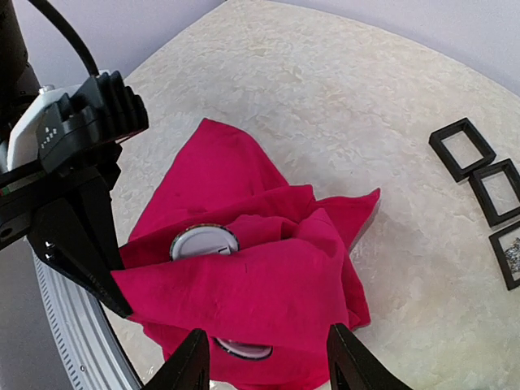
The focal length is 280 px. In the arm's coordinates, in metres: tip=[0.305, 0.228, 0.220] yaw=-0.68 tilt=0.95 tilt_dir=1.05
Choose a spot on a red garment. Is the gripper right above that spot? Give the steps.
Red garment: at (277, 294)
Spot straight below the gripper: (291, 336)
Gap right in the picture ≈ -0.004 m
Gap up in the picture ≈ 0.024 m
Picture right, in the arm's axes = (cos(yaw), sin(yaw)) = (cos(-0.68), sin(-0.68)) = (0.778, -0.629)
Picture up, in the arm's axes = (-sin(yaw), cos(yaw)) = (0.629, 0.778)
Move = gap right × picture right + gap up × picture up = -0.004 × (0.778, -0.629) + 0.024 × (0.629, 0.778) = (0.012, 0.021) m
Goal = tip + move = (0.305, 0.228) + (0.012, 0.021) = (0.317, 0.249) m
Distance to move = √(0.012² + 0.021²) = 0.024 m
Lined up (within 0.02 m)? 0.024 ≥ 0.02, so no
